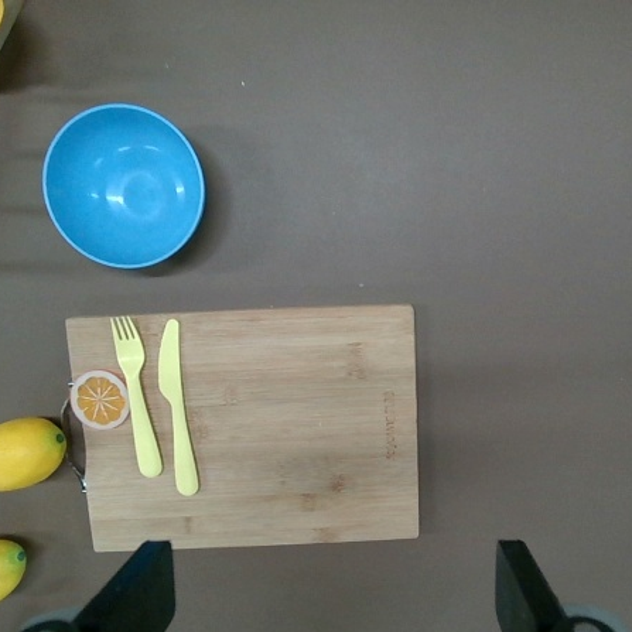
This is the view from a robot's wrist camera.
To bring the tool in line with the orange near (x=101, y=406), nudge it left.
Seen from the wrist camera, the cutting board near (x=301, y=395) is offset from the fingertips by 2 inches left.
The approach depth from the fingertips to the orange near (x=101, y=406) is about 14 inches.
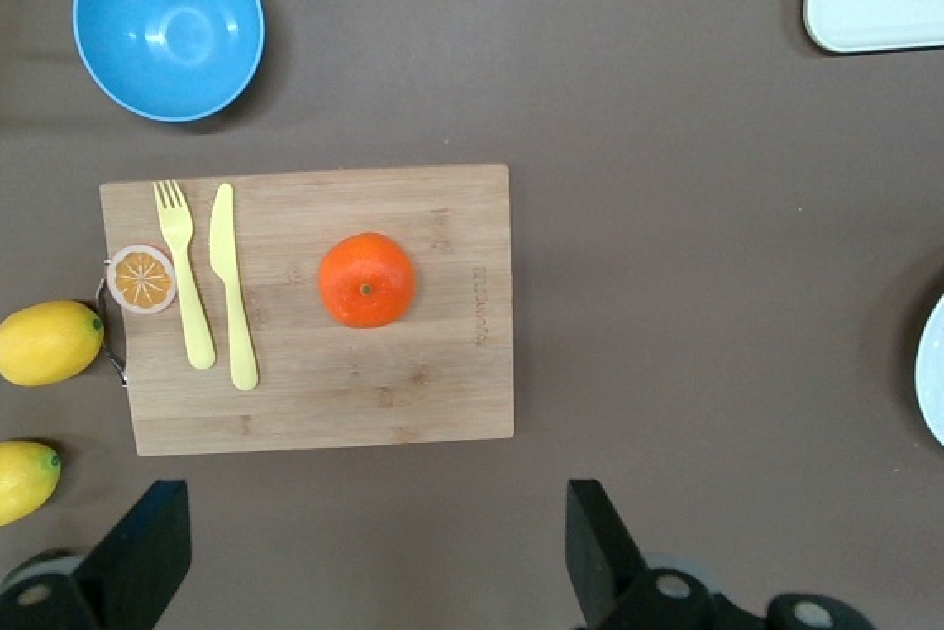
To bring the tool in line with the bamboo cutting board near (x=424, y=377), nudge it right.
The approach depth from the fingertips to the small round bright orange near (x=366, y=273) is about 12 inches.
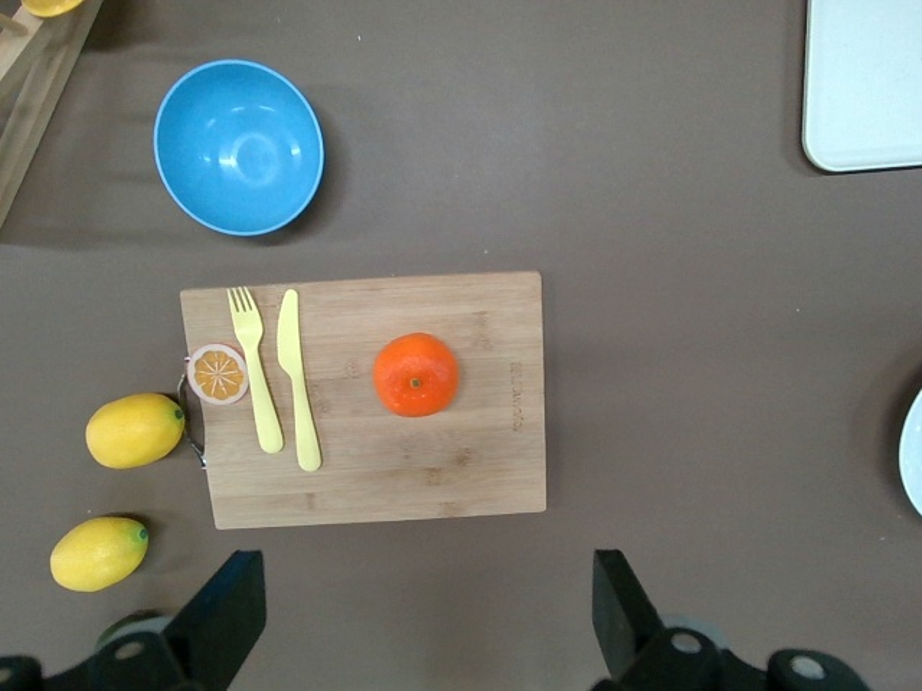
To bring the tool in line with the bamboo cutting board near (x=468, y=459), nudge it right.
The approach depth from the fingertips to the small round bright orange near (x=414, y=373) is about 12 inches.
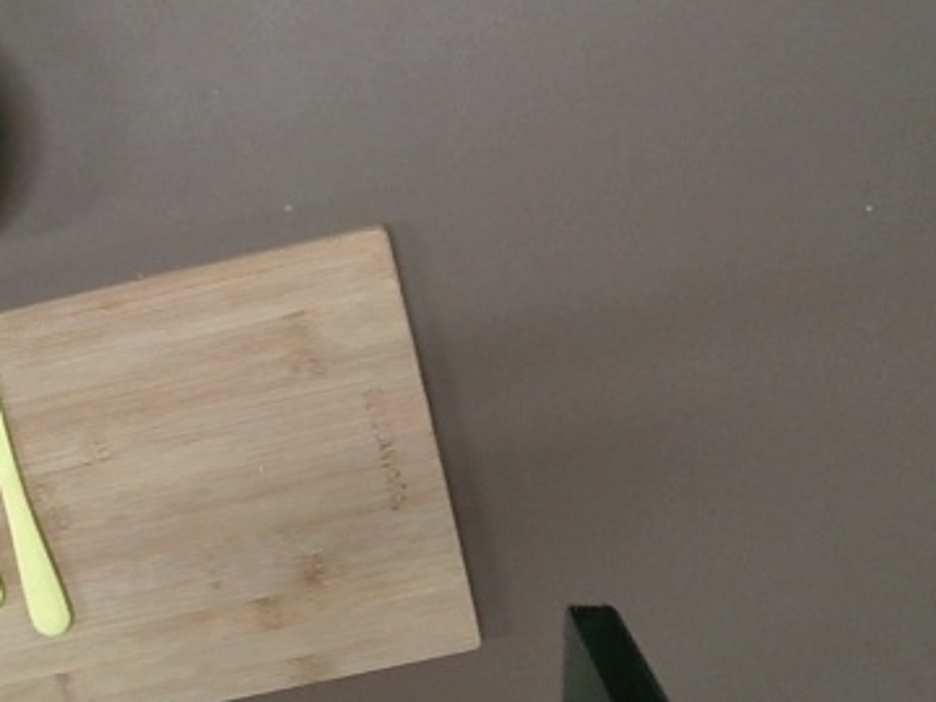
To bring the tool in line with the cutting board near (x=230, y=458), nudge it left.
The approach depth from the fingertips to the cutting board near (x=230, y=458) is about 15 inches.
